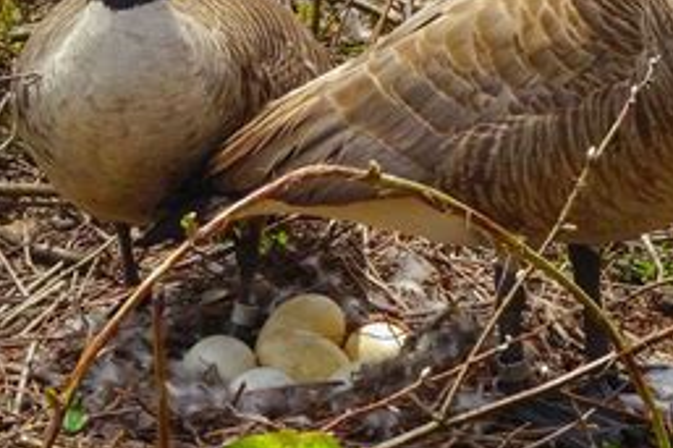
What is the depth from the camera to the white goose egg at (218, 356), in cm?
399.6
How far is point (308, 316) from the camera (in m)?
4.191
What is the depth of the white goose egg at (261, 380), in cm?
387.7
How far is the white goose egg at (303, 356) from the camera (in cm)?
401.2
